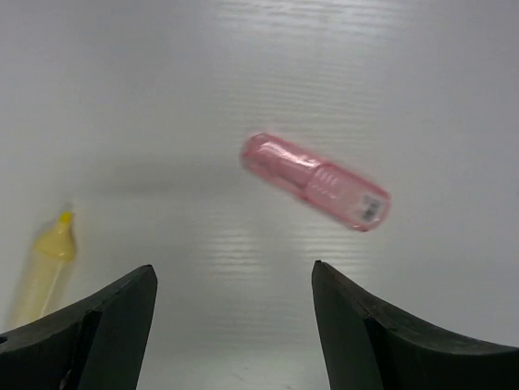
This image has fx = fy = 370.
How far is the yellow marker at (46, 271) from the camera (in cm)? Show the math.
True size ≈ 2.3 cm
Edge pixels: (29, 266), (67, 279)
Size in the image = √((67 − 29)² + (279 − 266)²) = 40 px
Distance = focal length × true size / size in the image = 370 × 2.3 / 40 = 21.3 cm
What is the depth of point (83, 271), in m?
0.219
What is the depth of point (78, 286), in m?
0.222
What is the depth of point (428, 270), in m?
0.228
